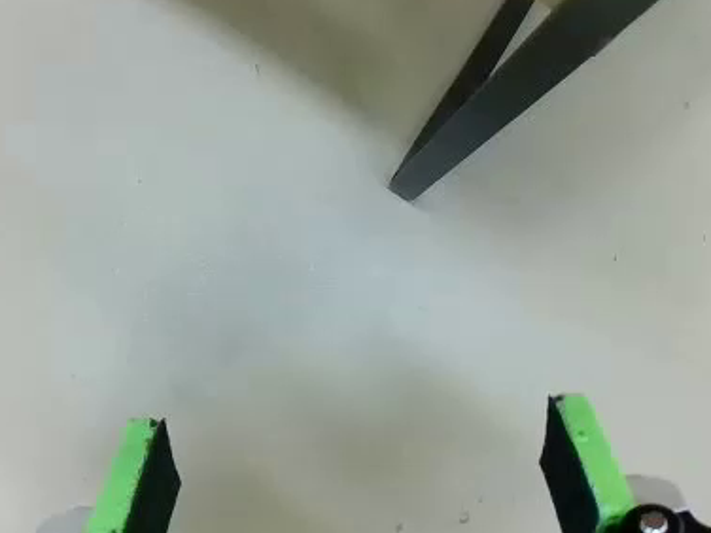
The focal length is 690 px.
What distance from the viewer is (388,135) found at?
0.247m

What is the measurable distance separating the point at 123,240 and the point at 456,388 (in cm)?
13.0

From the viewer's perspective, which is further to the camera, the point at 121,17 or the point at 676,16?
the point at 676,16

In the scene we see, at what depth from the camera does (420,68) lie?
0.251 m

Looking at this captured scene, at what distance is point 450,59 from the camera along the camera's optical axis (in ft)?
0.828

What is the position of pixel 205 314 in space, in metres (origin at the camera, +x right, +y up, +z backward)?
(-0.052, -0.017, -0.235)

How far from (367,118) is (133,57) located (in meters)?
0.090

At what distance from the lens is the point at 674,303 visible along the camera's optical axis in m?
0.259

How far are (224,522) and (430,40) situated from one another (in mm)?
193

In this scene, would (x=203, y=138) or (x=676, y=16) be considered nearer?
(x=203, y=138)

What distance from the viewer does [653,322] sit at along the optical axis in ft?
0.845

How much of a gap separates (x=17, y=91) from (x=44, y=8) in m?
0.035

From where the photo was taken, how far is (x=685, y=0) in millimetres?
271

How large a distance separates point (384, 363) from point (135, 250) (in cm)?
9.7

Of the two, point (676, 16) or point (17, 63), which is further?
point (676, 16)

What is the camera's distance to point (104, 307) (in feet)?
0.754

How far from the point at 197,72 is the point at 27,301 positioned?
0.104 meters

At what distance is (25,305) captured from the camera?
8.88 inches

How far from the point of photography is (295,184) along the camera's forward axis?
242 millimetres

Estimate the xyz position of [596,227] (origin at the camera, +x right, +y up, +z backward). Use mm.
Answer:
(94, 14, -256)

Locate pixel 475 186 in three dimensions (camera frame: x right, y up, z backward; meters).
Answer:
(0.045, 0.029, -0.251)
